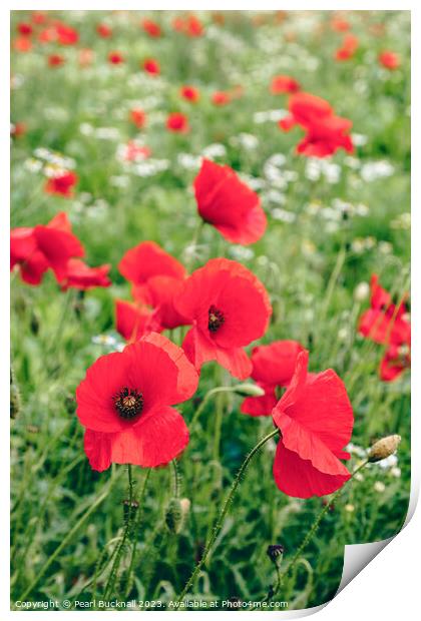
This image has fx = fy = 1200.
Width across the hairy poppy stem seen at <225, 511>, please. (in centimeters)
0.2 cm
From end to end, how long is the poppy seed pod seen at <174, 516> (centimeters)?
1.9 cm
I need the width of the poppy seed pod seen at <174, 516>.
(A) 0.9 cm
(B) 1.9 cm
(A) 0.9 cm
